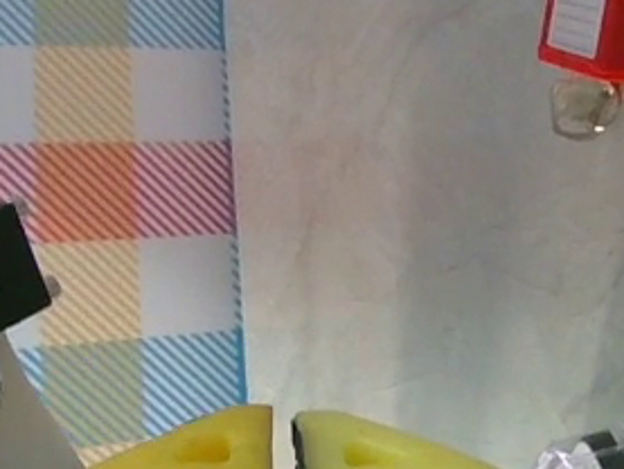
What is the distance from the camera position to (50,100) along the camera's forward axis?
76.6cm

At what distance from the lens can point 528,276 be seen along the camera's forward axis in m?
0.39

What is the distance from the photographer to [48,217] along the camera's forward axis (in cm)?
76.3

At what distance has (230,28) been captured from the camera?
75.0 centimetres

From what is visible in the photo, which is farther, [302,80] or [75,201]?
[75,201]

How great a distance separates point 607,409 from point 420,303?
143 mm

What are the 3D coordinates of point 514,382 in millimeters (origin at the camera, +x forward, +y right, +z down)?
(404, 89, 64)

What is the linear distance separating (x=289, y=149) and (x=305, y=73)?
0.204ft

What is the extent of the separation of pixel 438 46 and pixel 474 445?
19.5 cm

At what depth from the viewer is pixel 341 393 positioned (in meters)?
0.58

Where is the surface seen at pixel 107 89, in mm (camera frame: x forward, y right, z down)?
(785, -186, -132)

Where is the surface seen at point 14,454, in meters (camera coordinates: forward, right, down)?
(0.166, -0.055, 0.040)

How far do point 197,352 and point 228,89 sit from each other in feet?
0.78

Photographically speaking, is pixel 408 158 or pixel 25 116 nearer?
pixel 408 158

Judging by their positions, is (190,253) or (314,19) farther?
(190,253)

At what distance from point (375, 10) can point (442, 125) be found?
0.10 meters

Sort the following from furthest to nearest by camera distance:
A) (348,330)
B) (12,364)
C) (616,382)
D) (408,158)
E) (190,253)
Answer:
(190,253) > (348,330) > (408,158) > (616,382) > (12,364)

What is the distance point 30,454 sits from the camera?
0.17m

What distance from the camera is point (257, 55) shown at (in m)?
0.69

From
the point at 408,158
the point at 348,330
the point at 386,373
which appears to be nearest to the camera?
the point at 408,158

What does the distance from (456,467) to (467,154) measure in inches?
14.05

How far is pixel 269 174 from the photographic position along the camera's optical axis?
0.68m

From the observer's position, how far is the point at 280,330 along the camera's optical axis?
2.229 feet
